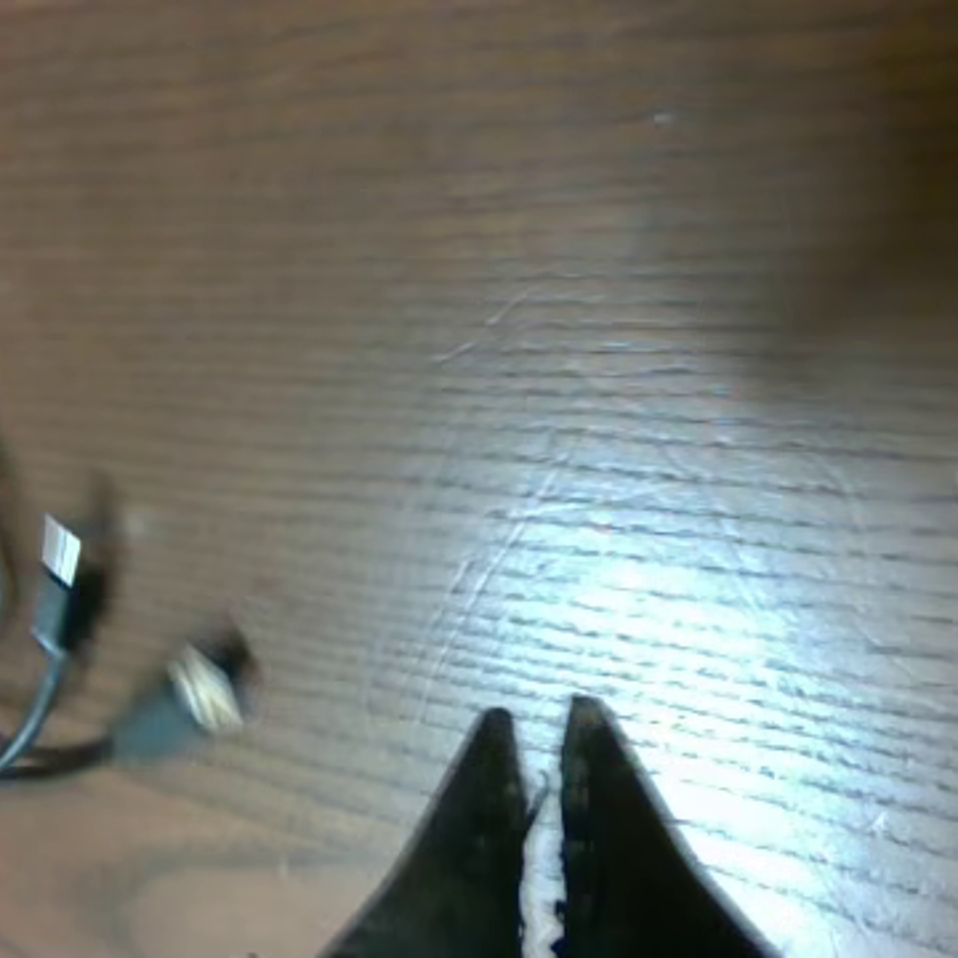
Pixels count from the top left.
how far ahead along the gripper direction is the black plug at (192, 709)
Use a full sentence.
The forward offset of the black plug at (192, 709) from the gripper's fingertips along the tool axis is 86 mm.
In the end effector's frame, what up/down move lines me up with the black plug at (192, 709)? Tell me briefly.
Move 60 mm down.
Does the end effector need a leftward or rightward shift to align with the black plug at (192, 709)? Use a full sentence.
The black plug at (192, 709) is positioned to the gripper's left.
